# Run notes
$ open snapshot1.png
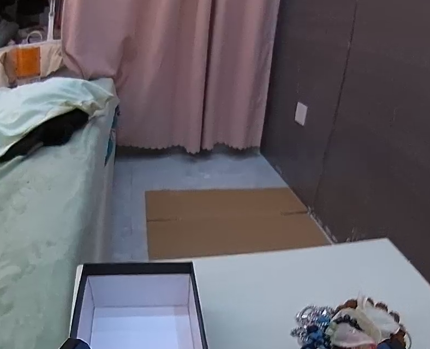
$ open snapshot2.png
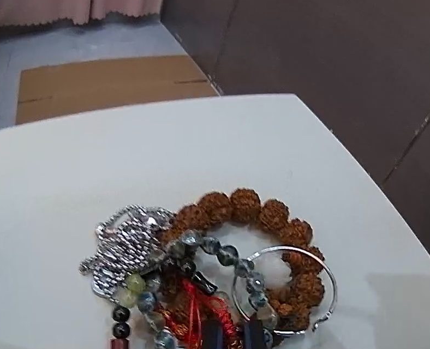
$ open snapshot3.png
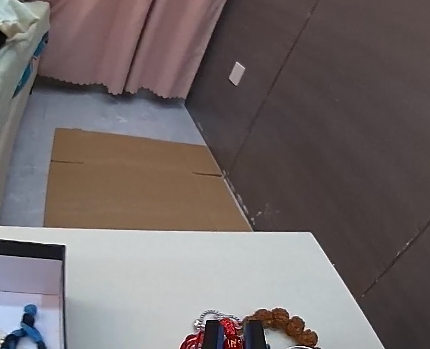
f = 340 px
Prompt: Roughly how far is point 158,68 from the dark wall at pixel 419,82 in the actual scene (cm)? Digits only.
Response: 124.2

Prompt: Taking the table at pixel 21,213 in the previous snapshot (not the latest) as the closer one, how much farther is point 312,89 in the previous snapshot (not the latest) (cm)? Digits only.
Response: 60.6

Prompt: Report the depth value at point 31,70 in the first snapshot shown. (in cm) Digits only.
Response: 125.7

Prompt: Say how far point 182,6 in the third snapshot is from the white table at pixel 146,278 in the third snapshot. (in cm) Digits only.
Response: 146.3

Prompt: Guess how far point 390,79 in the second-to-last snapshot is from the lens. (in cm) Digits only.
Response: 57.3

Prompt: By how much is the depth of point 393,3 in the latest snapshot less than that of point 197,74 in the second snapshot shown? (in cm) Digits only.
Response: 51.0

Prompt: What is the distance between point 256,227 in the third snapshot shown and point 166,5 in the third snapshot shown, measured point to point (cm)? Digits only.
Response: 106.9

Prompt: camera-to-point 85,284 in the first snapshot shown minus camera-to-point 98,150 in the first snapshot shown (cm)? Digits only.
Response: -53.8

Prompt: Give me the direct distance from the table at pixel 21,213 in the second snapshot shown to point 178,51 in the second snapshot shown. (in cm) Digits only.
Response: 132.3

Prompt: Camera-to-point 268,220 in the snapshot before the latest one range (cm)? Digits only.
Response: 18.3

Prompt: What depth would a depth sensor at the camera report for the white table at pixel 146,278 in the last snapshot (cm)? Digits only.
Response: 28.4

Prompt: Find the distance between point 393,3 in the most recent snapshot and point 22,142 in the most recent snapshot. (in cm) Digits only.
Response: 126.7

